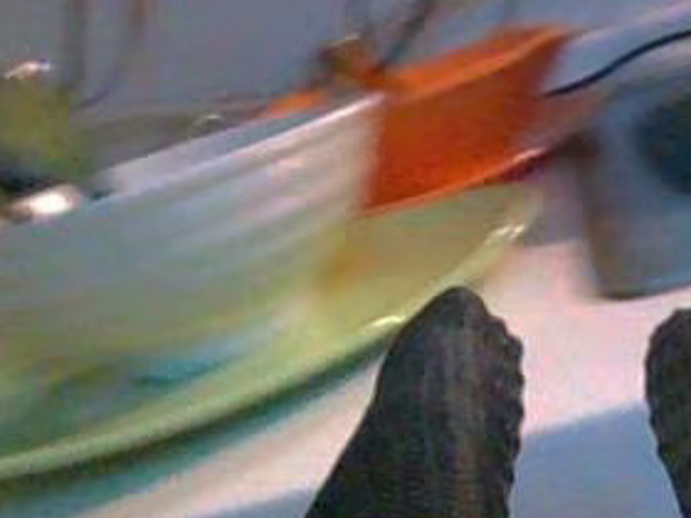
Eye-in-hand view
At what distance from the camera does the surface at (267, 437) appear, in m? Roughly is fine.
0.27m
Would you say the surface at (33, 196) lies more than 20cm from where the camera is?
Yes
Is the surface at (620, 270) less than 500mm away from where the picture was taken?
Yes
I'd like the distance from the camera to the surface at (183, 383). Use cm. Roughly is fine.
32cm
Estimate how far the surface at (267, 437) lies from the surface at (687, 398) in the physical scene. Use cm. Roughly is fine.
19cm
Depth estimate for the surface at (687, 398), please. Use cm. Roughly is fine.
9cm
